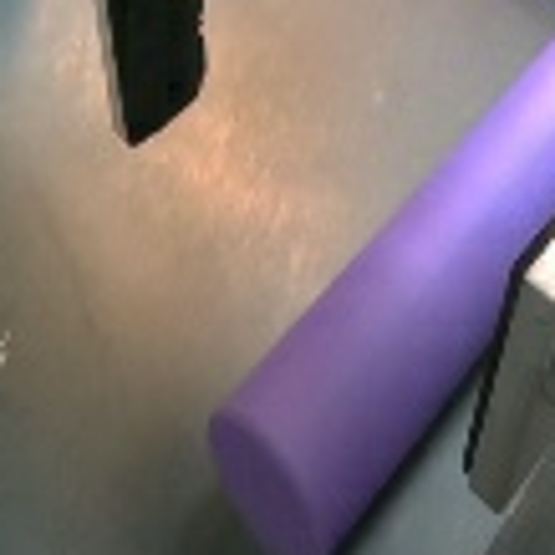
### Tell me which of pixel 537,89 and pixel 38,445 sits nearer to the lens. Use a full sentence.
Of pixel 537,89 and pixel 38,445, the camera is closer to pixel 38,445.

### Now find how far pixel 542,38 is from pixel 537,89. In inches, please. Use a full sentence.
The 3D distance between pixel 537,89 and pixel 542,38 comes to 2.6 inches.

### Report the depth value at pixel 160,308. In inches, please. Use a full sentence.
Seen from the camera, pixel 160,308 lies at a depth of 7.9 inches.

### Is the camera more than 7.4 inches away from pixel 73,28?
Yes.

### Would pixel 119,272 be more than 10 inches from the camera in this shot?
No.

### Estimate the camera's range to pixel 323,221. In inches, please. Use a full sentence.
The estimated depth of pixel 323,221 from the camera is 8.6 inches.

